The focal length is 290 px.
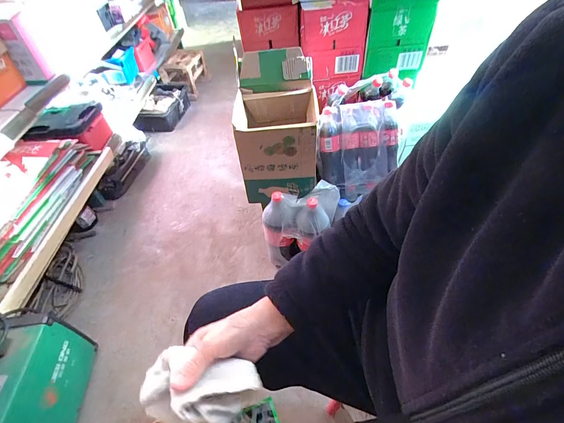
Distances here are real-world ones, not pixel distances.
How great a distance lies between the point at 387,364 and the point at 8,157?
117.3cm

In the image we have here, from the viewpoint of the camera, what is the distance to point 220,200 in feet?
4.325

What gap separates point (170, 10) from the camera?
2.186m

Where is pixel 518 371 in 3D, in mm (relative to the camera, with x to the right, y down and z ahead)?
(123, 83, 152)

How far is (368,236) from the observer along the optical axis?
364 mm

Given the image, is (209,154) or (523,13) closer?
(209,154)

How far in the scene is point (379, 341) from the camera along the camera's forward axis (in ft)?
1.112

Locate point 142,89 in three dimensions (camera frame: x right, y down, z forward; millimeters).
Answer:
(-754, -656, 1583)

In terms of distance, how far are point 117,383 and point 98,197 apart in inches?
30.26

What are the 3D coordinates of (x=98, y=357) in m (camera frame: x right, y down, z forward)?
(-0.551, 0.437, 0.881)

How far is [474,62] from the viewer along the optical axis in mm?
1827

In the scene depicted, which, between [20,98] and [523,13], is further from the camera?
[523,13]

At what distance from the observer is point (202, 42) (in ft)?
7.678

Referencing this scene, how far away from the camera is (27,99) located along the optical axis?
1.057 meters

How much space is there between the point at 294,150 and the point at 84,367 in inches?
33.78

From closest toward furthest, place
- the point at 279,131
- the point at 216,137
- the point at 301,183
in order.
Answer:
the point at 279,131 → the point at 301,183 → the point at 216,137

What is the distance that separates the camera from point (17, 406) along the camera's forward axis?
63.7cm

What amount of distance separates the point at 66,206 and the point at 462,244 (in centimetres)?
118.2

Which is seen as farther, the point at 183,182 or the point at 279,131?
the point at 183,182

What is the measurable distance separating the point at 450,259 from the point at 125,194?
1411 mm

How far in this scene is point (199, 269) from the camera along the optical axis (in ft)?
3.548

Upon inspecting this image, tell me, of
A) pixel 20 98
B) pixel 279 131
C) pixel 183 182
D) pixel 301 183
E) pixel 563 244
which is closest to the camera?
pixel 563 244

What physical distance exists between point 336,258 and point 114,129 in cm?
126.5
